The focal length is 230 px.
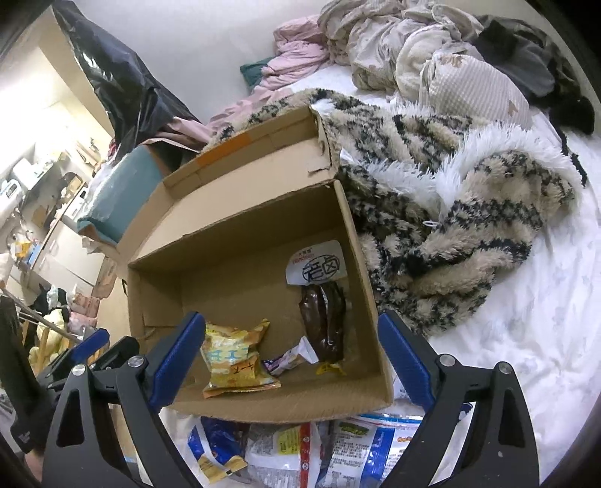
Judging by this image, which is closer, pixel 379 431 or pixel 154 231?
pixel 379 431

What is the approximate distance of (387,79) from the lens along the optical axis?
46.9 cm

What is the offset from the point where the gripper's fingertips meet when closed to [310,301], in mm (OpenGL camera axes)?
(20, -20, -121)

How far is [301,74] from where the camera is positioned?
975 millimetres

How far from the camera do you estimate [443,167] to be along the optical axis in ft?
0.680

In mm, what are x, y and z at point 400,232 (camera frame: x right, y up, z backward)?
(121, 19, -236)

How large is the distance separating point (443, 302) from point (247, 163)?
31.7 centimetres

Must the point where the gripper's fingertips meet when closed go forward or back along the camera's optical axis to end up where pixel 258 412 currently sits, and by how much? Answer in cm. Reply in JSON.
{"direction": "forward", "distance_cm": 4.2}

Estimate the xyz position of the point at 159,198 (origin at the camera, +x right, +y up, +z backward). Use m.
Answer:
(-0.229, 0.090, -0.349)

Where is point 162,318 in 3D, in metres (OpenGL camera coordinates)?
(-0.183, -0.098, -0.282)

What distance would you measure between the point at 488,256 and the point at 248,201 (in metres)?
0.235

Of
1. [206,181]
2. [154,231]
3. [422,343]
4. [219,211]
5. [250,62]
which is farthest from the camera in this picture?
[250,62]

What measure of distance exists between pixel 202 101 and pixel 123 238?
1.428 m

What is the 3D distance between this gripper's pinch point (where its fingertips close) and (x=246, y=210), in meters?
0.105

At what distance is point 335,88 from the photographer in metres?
0.723

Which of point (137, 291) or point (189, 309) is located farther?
point (189, 309)

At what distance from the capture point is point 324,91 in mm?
363

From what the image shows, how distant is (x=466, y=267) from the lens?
165 mm

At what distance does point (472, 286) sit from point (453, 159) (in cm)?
14.4

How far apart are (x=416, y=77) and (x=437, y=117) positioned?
15.8 centimetres

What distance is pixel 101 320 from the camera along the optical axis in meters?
1.487

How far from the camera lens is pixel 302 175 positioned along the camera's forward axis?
20.3 centimetres

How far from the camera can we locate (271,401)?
19.6 centimetres

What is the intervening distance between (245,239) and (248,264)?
0.057m

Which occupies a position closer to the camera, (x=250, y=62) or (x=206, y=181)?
(x=206, y=181)

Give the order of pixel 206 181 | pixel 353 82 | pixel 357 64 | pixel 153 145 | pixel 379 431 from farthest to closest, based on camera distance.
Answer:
pixel 153 145 → pixel 353 82 → pixel 357 64 → pixel 206 181 → pixel 379 431

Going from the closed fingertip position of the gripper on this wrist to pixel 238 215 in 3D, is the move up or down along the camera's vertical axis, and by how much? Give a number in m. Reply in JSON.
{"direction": "up", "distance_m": 0.067}
